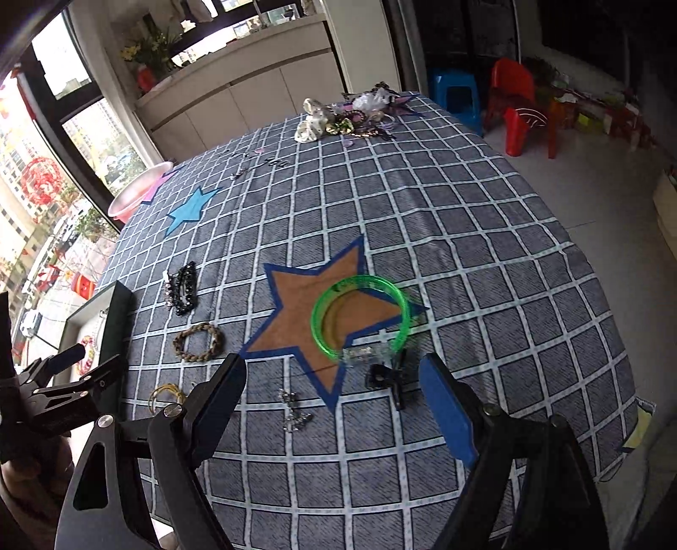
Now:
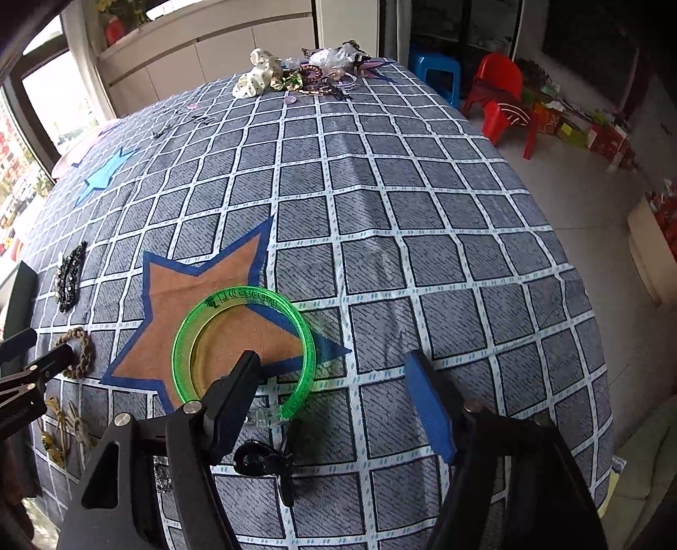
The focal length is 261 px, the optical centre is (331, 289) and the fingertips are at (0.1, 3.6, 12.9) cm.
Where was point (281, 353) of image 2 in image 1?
[385, 315]
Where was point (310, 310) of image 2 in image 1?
[400, 288]
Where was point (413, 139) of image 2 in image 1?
[447, 168]
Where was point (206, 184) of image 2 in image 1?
[303, 214]
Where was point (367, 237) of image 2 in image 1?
[428, 242]
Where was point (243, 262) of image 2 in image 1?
[351, 264]
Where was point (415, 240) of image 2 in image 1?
[459, 240]
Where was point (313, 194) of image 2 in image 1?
[387, 217]
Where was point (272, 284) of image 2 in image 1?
[373, 275]
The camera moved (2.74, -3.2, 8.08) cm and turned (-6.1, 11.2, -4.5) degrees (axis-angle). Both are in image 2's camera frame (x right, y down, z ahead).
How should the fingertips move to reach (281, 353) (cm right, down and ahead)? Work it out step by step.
In image 1: (385, 315)
Lens distortion: small
With the camera's turn undone = (385, 315) rotated by (6.1, -11.2, 4.5) degrees = (332, 289)
Parallax in y = 289 - 353 = -64 px
Pixels from centre = 289 - 289 = 0 px
Depth = (focal length * move down - pixels from centre * move ahead) / parallax = (261 * (-3.2) - 0 * 8.08) / (-64) = (-835.2 - 0) / (-64) = -835.2 / (-64) = 13.1 cm
Right of the camera ≈ -2.6 cm
Down from the camera ≈ 3.3 cm
From the fingertips = (right, down, depth) - fingertips = (-2.6, 3.3, 13.1) - (0.1, 3.6, 12.9) = (-2.7, -0.3, 0.2) cm
Is that point where the fingertips would close? maybe
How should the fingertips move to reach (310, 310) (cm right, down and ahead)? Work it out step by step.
In image 1: (400, 288)
Lens distortion: small
With the camera's turn undone = (400, 288) rotated by (6.1, -11.2, 4.5) degrees = (349, 264)
Parallax in y = 264 - 310 = -46 px
Pixels from centre = 264 - 289 = -25 px
Depth = (focal length * move down - pixels from centre * move ahead) / parallax = (261 * (-3.2) - (-25) * 8.08) / (-46) = (-835.2 - (-202)) / (-46) = -633.2 / (-46) = 13.8 cm
Right of the camera = (x - centre x) * depth / focal length = (310 - 331) * 13.8 / 261 = -1.1 cm
Down from the camera = (y - centre y) * depth / focal length = (310 - 289) * 13.8 / 261 = 1.1 cm
From the fingertips = (right, down, depth) - fingertips = (-1.1, 1.1, 13.8) - (0.1, 3.6, 12.9) = (-1.2, -2.5, 0.9) cm
Is that point where the fingertips would close? no
